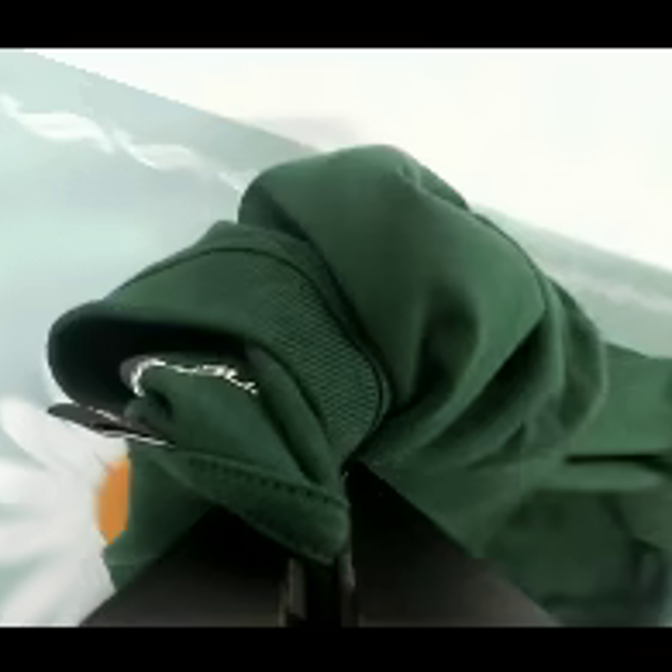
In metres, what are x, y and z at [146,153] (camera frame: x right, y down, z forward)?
(-0.061, -0.059, 0.267)

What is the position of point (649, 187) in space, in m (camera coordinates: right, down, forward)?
(0.156, -0.074, 0.414)

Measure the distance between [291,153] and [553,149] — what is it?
0.14 meters

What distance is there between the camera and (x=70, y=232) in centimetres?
25.4

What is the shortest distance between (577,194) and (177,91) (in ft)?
0.65

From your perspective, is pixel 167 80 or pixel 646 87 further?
pixel 646 87

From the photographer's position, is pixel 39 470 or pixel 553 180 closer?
pixel 39 470

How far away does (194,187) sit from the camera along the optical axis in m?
0.28

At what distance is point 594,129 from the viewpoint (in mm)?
387

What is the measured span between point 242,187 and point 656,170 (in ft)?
0.77

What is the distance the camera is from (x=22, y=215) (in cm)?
24.6

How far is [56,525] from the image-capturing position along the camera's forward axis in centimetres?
26.4

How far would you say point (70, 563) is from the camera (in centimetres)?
26.8

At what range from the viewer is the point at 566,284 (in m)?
0.39

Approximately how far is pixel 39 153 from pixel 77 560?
0.426 feet

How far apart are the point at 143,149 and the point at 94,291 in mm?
48

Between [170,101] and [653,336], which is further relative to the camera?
[653,336]

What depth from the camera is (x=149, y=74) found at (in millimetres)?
266

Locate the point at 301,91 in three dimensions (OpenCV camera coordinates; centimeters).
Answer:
(-1.2, -8.8, 29.8)

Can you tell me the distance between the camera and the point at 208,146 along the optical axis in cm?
27.9

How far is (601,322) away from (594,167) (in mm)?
74
